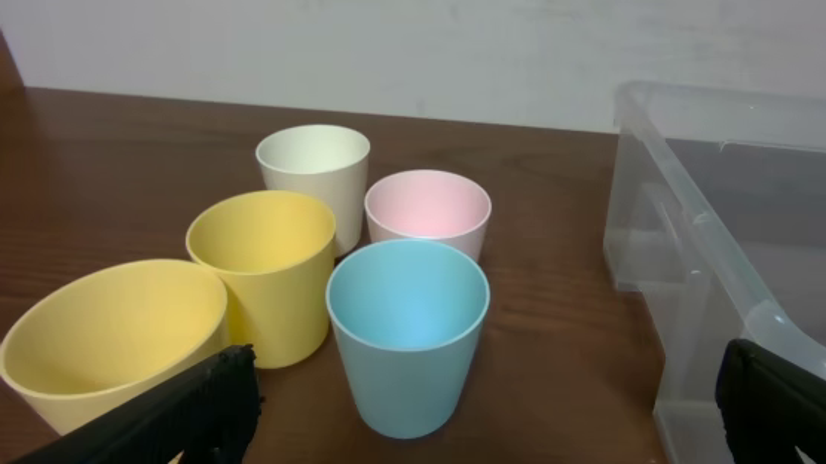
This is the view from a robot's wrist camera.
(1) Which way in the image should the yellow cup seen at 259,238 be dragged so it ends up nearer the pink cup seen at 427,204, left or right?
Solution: right
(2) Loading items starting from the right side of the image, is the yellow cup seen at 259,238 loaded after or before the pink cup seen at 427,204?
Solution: after
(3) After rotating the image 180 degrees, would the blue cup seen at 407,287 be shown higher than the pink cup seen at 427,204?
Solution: yes
